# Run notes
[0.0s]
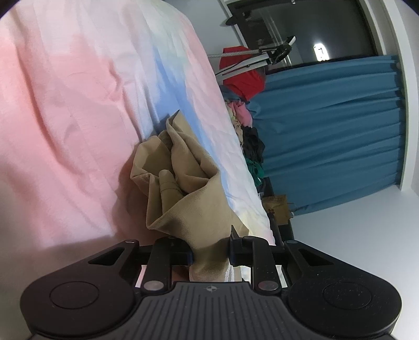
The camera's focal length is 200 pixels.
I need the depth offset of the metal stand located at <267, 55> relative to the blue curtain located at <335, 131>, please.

-61.3 cm

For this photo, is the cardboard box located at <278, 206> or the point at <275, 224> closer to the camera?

the point at <275, 224>

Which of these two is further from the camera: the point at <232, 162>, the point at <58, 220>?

the point at <232, 162>

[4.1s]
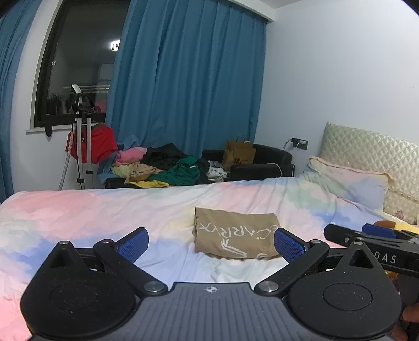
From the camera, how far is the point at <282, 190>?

95.5 cm

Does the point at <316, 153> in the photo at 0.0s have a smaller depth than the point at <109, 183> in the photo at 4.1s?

nope

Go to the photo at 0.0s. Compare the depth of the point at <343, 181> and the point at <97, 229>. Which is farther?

the point at <343, 181>

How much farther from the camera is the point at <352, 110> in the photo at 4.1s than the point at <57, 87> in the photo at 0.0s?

106.4 cm

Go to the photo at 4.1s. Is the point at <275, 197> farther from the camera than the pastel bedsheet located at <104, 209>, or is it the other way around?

the point at <275, 197>

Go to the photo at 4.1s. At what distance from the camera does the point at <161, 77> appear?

151.9 cm

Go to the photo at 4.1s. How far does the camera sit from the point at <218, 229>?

54.1 cm

